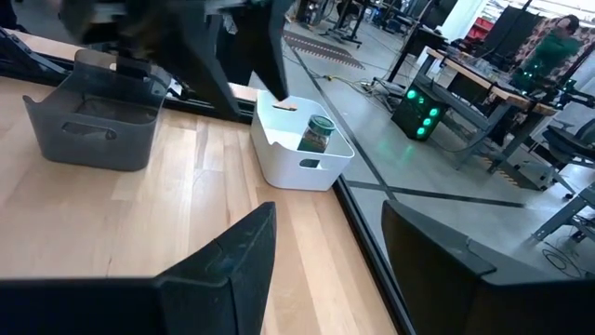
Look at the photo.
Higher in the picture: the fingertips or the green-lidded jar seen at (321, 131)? The green-lidded jar seen at (321, 131)
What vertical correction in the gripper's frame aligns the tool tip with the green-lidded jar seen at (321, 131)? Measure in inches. 2.2in down
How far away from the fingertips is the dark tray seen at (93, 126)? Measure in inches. Roughly 13.9in
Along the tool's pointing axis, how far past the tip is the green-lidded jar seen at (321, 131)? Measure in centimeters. Roughly 36.5cm
